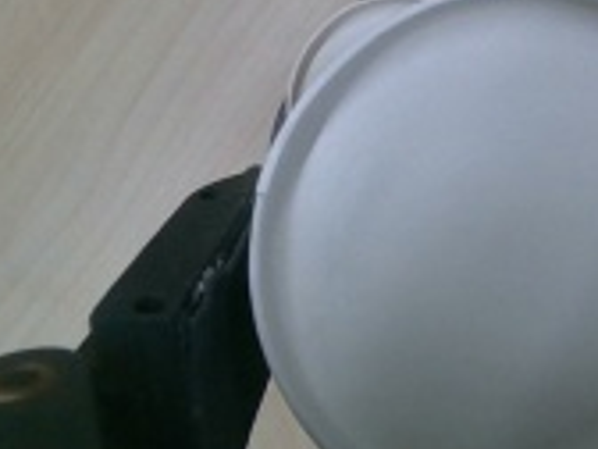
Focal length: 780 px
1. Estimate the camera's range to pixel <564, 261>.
7.3 cm
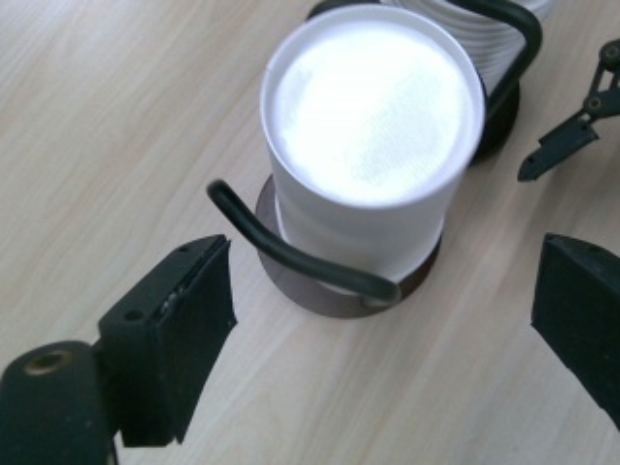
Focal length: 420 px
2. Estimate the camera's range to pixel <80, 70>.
28.8 cm
